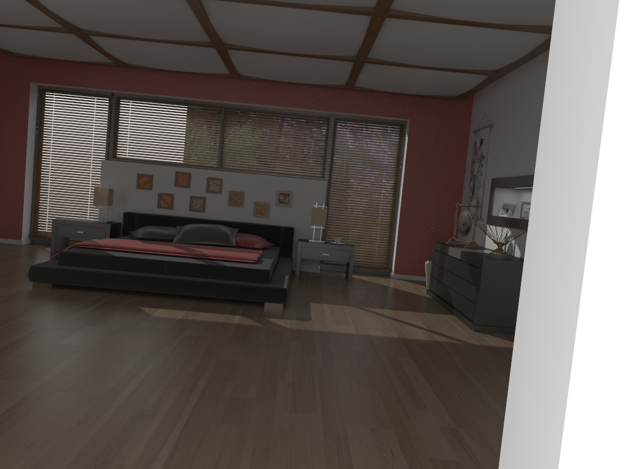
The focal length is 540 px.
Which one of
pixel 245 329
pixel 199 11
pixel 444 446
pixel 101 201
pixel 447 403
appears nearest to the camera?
pixel 444 446

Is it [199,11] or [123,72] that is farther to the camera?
[123,72]

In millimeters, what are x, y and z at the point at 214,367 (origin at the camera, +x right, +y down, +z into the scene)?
(-541, 736, 2988)

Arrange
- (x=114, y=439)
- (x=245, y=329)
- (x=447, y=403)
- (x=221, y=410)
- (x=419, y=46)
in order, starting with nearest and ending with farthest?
(x=114, y=439)
(x=221, y=410)
(x=447, y=403)
(x=245, y=329)
(x=419, y=46)

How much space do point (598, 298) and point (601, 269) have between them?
41 mm

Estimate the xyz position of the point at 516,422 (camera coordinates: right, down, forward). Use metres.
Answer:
(0.34, 0.32, 0.91)

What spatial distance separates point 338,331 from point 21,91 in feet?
18.0

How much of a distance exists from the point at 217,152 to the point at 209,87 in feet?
2.80

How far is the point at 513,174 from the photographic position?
17.9 feet

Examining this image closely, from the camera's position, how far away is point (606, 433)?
760 millimetres

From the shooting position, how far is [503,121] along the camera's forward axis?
19.3 ft

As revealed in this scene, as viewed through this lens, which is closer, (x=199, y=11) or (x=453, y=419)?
(x=453, y=419)

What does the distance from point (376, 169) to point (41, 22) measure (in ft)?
13.7

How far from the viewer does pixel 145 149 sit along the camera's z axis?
23.6ft

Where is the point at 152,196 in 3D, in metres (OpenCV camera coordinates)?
(-2.07, -0.49, 6.98)

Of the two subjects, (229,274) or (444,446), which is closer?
(444,446)

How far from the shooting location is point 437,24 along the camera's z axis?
410cm

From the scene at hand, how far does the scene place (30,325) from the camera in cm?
348

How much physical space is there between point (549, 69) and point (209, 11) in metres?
3.90

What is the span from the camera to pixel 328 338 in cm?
385

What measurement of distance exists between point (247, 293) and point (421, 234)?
3283mm

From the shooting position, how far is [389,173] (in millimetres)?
7276

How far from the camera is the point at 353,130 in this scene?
287 inches
